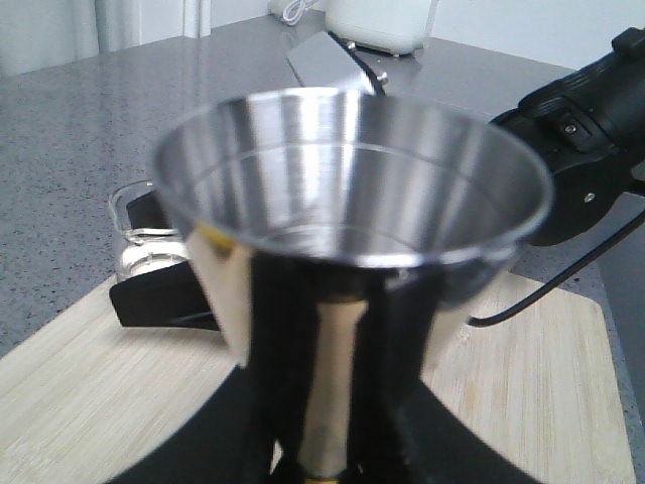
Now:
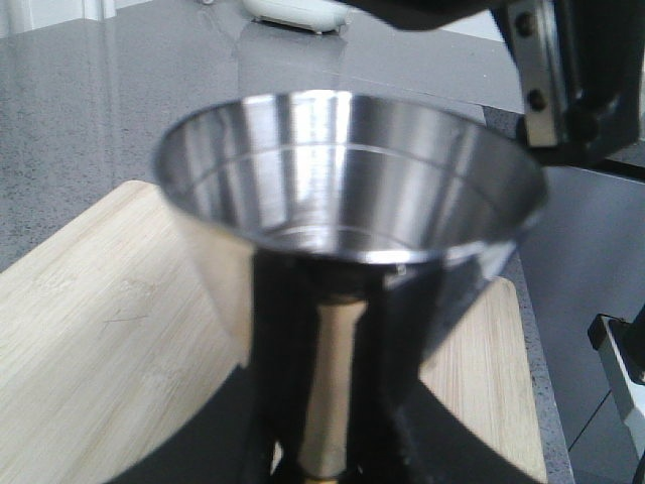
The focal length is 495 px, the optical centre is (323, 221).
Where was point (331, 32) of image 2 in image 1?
[407, 56]
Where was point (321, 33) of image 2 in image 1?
[399, 56]
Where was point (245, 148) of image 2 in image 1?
moved
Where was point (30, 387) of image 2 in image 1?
[169, 351]
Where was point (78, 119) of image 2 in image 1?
hidden
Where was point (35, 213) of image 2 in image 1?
hidden
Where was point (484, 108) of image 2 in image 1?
hidden
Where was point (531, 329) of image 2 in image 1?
[617, 350]
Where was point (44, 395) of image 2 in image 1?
[180, 359]
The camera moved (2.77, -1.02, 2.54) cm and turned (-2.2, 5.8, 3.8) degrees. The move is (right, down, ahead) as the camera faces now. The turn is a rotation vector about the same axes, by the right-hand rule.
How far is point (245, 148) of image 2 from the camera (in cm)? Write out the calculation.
Match in image 1: it moved, so can't triangulate
Estimated depth ≈ 10.2 cm
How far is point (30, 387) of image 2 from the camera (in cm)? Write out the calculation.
Match in image 1: (169, 351)
Lens distortion: small
Without the rotation = (169, 351) rotated by (2.2, -5.8, -3.8) degrees = (123, 347)
Disparity in x = 123 - 30 = 93 px
Pixels from centre = 123 - 323 = -200 px
Depth = (focal length · move right - pixels from centre · move ahead) / disparity = (495 · 2.77 - (-200) · 2.54) / 93 = (1371.15 - (-508)) / 93 = 1879.15 / 93 = 20.2 cm
